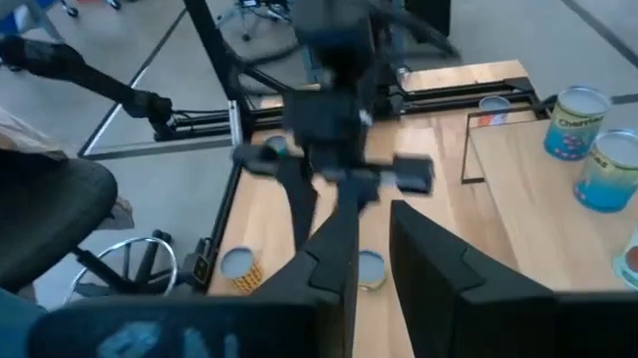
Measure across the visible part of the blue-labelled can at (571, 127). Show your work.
Physical span: about 11.3 cm
Edge pixels: (558, 157), (589, 88)
Span in the image = sqrt((589 - 558)^2 + (157 - 88)^2) = 76 px
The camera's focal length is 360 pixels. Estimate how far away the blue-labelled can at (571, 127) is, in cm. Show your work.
Depth = focal length * physical span / span in the image = 360 * 11.3 / 76 = 53.5 cm
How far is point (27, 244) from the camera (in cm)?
94.1
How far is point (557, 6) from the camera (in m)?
3.065
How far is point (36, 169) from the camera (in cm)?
116.0
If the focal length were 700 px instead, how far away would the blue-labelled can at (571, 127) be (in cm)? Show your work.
Depth = focal length * physical span / span in the image = 700 * 11.3 / 76 = 104.1 cm
